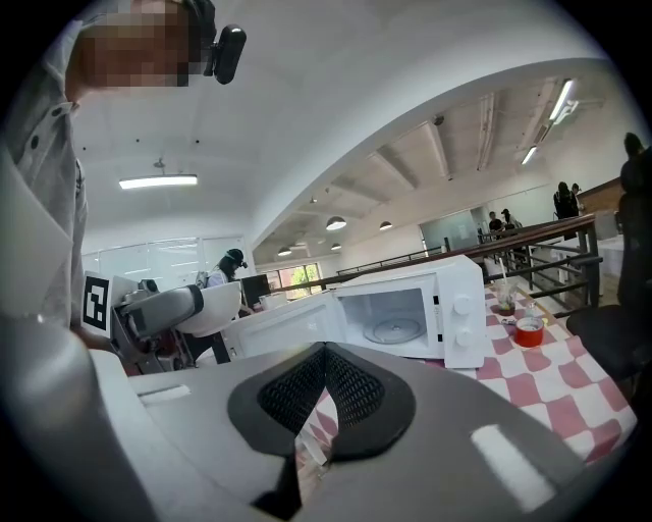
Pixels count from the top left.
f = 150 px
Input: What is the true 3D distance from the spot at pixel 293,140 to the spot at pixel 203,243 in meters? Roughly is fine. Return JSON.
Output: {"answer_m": 2.9}
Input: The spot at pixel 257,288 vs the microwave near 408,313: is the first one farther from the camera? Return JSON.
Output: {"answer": true}
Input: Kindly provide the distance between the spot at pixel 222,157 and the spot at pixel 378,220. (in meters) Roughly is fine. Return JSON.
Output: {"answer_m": 6.2}
